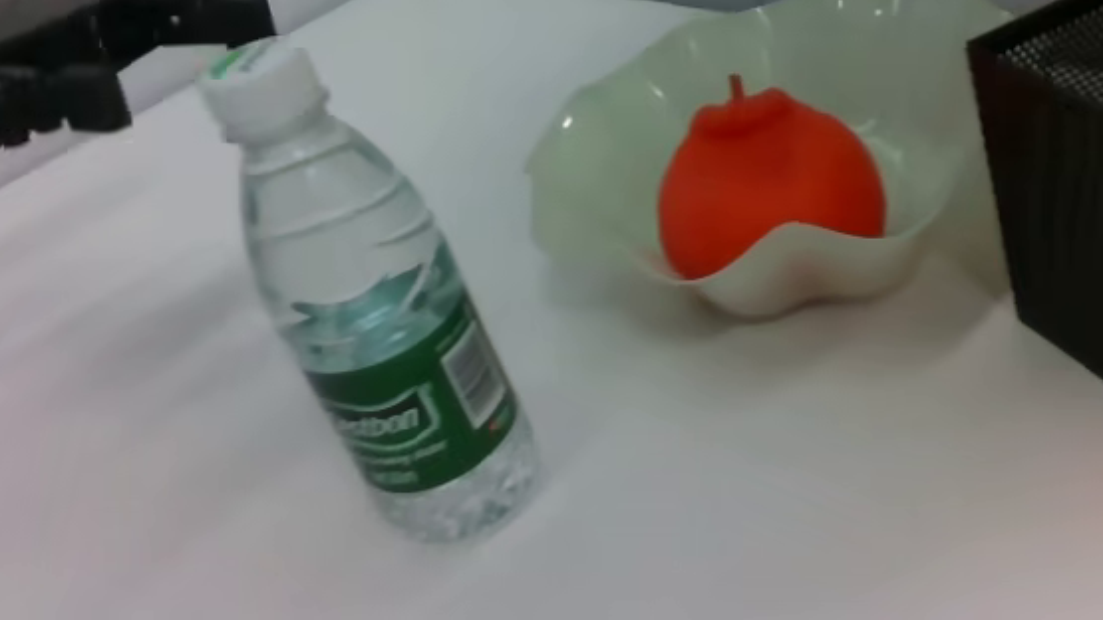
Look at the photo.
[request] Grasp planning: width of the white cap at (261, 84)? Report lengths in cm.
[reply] Approx. 3.2 cm
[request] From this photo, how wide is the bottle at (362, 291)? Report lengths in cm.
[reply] Approx. 5.8 cm
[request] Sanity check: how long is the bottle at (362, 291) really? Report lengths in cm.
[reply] Approx. 17.9 cm
